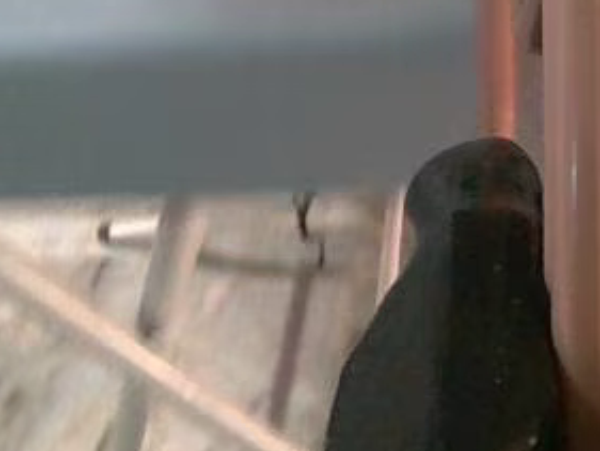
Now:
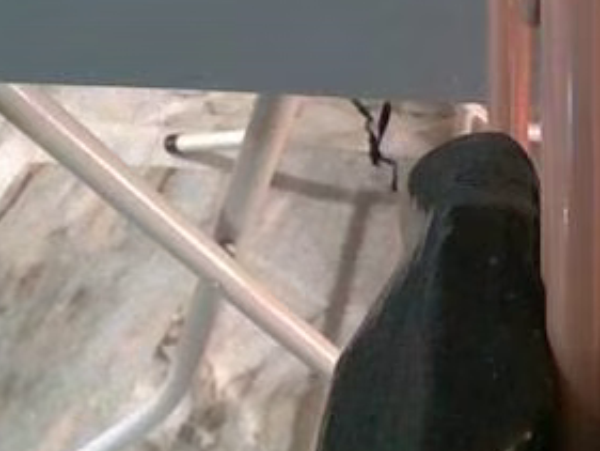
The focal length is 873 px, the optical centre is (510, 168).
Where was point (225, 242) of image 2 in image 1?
[152, 333]
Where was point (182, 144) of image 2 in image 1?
[114, 232]
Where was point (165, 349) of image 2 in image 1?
[104, 448]
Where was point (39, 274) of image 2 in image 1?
out of view
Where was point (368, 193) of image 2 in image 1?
[308, 266]
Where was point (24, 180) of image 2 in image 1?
out of view
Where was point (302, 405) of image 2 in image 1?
out of view
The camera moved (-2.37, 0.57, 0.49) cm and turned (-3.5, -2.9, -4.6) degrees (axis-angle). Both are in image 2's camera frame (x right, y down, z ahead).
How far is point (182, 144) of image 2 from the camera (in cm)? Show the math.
In image 1: (114, 232)
Lens distortion: small
Without the rotation = (114, 232) rotated by (3.5, 2.9, 4.6) degrees = (165, 148)
Parallax in x = 165 - 182 = -17 px
Pixels from centre = 165 - 510 = -345 px
Depth = (focal length × move right - pixels from centre × move ahead) / parallax = (873 × (-2.37) - (-345) × 0.49) / (-17) = (-2069.01 - (-169.05)) / (-17) = -1899.96 / (-17) = 111.8 cm
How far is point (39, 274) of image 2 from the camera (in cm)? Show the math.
In image 1: out of view, so can't triangulate
Depth ≈ 102.9 cm
